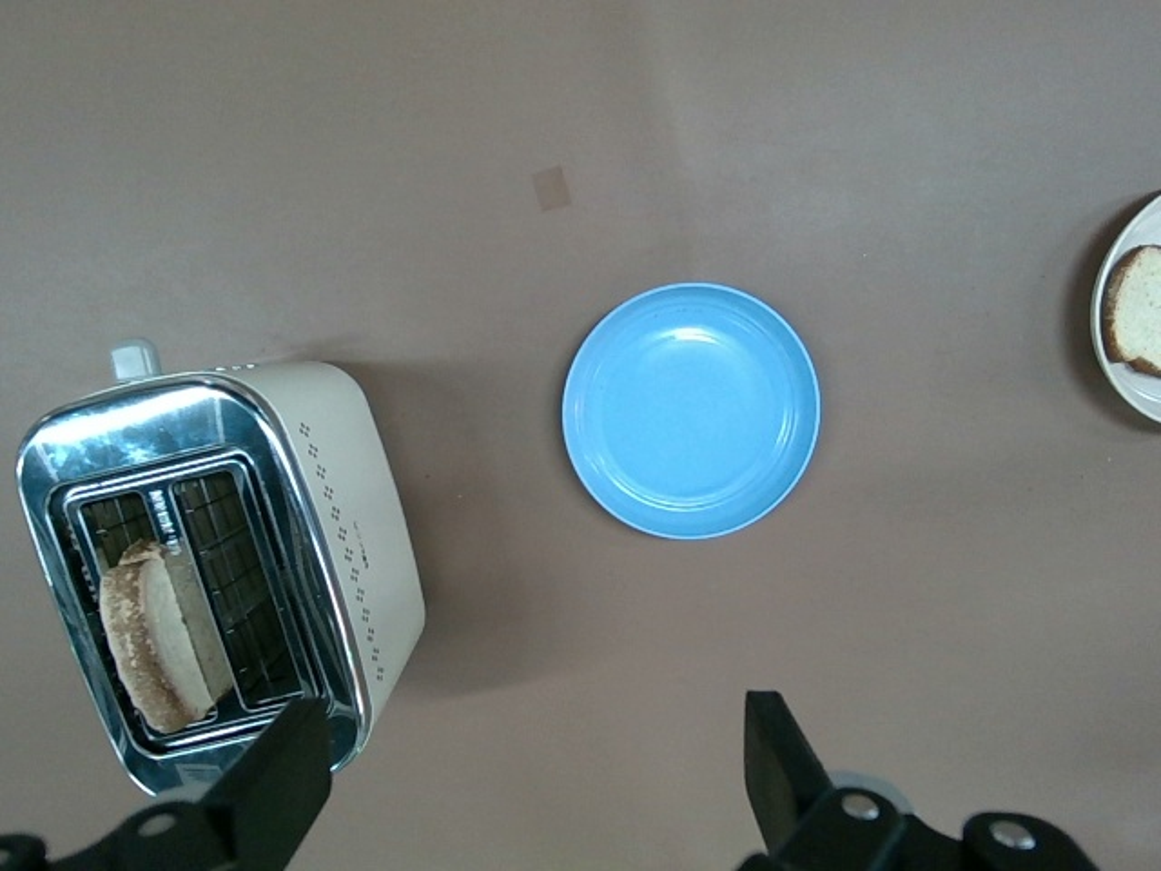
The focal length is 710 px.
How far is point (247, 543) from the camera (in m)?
0.44
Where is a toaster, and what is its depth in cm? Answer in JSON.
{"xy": [243, 467], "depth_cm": 38.1}
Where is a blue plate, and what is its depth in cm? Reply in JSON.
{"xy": [692, 389], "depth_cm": 55.3}
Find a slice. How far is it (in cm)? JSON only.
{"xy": [1131, 307], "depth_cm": 54.6}
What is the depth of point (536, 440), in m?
0.57
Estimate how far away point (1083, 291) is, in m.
0.56
